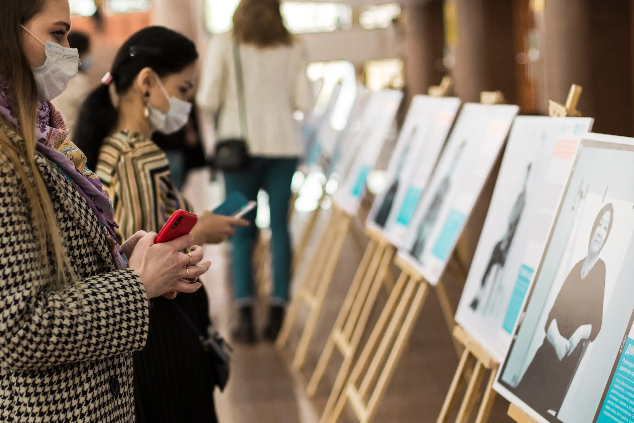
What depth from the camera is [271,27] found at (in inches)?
166

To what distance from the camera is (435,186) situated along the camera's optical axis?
2851 millimetres

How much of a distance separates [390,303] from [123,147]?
1.18 m

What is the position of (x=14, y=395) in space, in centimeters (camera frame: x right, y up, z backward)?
(-46, -28, -128)

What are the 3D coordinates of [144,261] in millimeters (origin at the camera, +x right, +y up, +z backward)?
(-287, -83, -1392)

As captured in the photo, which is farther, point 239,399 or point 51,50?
point 239,399

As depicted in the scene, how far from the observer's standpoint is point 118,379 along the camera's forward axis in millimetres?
1414

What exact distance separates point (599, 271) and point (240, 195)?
1143 millimetres

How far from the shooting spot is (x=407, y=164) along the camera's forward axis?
332cm

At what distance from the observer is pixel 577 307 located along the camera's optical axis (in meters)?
1.63

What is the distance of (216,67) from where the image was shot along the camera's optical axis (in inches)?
167

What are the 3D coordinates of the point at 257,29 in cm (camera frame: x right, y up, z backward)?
(-30, 91, -421)

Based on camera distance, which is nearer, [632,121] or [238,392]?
[238,392]

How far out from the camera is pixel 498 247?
2199mm

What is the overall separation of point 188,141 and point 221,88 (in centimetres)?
58

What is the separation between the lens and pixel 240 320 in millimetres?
4353

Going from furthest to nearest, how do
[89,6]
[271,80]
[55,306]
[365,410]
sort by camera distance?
[89,6]
[271,80]
[365,410]
[55,306]

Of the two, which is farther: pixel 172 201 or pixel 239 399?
pixel 239 399

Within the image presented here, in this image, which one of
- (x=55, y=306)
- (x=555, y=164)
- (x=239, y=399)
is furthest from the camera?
(x=239, y=399)

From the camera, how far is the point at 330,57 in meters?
17.0

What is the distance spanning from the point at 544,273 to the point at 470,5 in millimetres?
9771

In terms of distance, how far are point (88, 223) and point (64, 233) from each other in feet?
0.16

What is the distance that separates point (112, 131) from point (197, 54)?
1.26 ft
